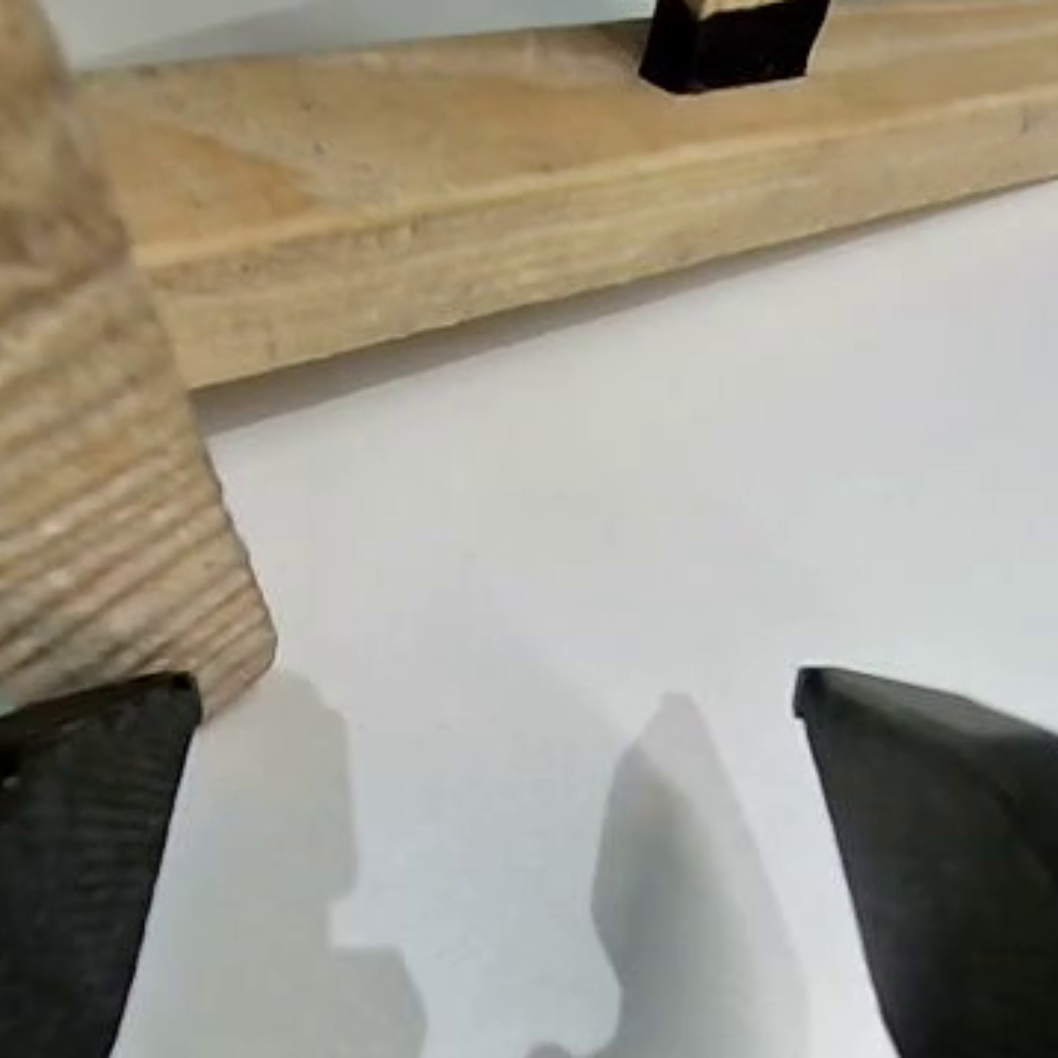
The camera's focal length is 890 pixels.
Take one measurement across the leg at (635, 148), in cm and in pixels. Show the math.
Physical span ≈ 4.4 cm
Opposite edges: (622, 20), (650, 279)
Span in the image = √((650 - 622)² + (279 - 20)²) = 261 px
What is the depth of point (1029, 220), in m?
0.18
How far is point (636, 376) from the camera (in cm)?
15.1
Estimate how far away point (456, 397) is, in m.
0.15
